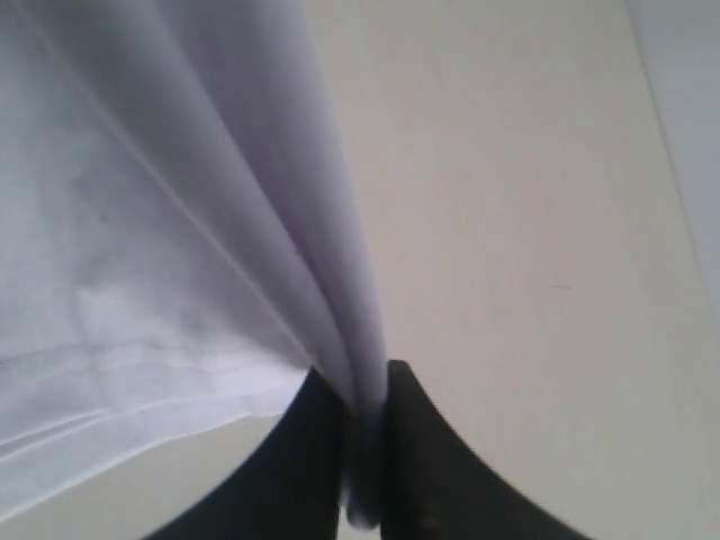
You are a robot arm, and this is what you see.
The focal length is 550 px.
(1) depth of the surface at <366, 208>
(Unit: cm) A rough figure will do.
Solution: Roughly 22 cm
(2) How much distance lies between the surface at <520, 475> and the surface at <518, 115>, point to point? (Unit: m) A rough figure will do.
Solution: Roughly 0.16 m
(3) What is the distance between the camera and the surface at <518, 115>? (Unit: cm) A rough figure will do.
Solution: Roughly 26 cm
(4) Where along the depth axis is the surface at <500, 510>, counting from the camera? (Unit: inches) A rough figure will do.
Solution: Roughly 3 in
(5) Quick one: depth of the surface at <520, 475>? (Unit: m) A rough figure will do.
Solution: Roughly 0.24 m
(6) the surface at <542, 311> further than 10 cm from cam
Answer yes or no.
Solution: Yes
